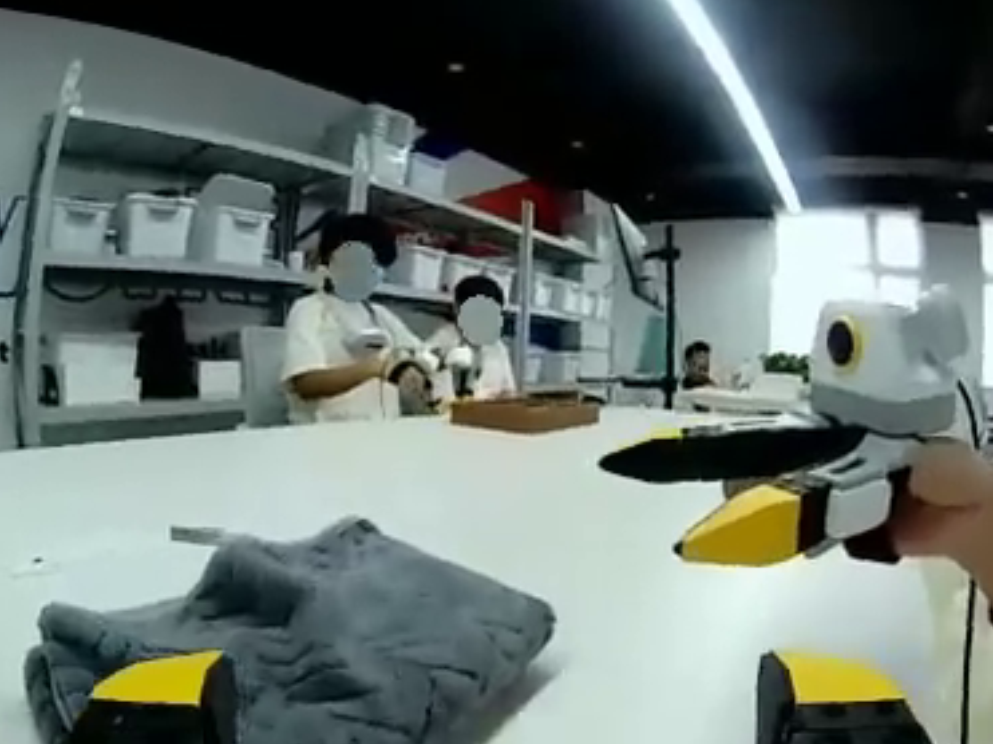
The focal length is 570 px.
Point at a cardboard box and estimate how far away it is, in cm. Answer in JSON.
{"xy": [536, 413], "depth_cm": 126.2}
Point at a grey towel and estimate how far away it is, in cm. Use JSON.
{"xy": [368, 646], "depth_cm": 22.9}
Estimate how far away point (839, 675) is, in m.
0.083
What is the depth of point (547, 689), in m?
0.278
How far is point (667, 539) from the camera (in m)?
0.540
